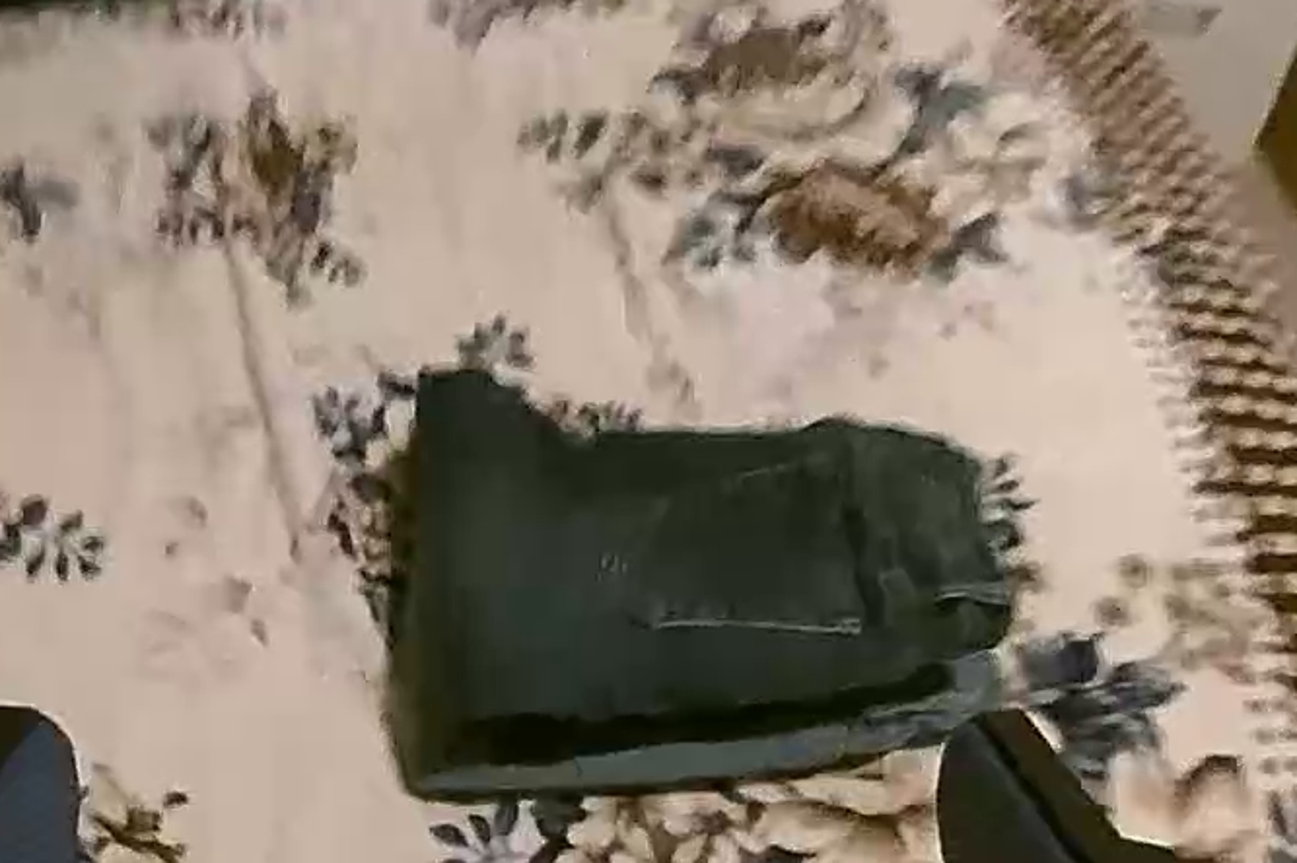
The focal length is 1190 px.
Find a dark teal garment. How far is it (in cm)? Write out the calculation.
Location: (625, 611)
Endpoints: (405, 579), (1009, 622)
Size in the image = √((1009 − 405)² + (622 − 579)²) = 606 px
Real size ≈ 29.9 cm
Distance from the camera = focal length × real size ÷ size in the image = 1190 × 29.9 ÷ 606 = 58.7 cm
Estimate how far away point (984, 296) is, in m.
0.784
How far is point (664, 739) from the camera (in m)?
0.556
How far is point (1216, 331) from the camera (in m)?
0.757
